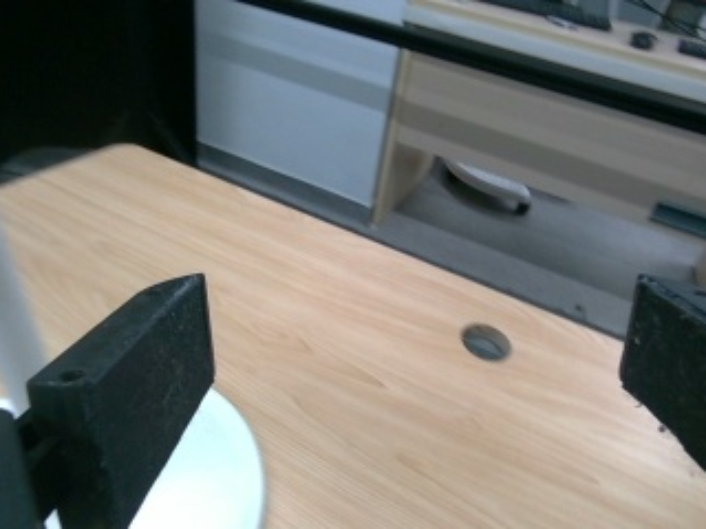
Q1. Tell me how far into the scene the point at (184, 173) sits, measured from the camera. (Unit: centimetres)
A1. ~62.7 centimetres

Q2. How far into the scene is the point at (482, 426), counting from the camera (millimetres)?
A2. ~376 millimetres

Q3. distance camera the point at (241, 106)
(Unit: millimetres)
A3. ~1703 millimetres

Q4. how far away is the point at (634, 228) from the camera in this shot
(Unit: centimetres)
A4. ~195.3 centimetres

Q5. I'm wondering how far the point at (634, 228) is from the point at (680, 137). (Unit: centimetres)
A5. ~89.7 centimetres

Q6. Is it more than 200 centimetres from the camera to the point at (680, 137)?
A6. no

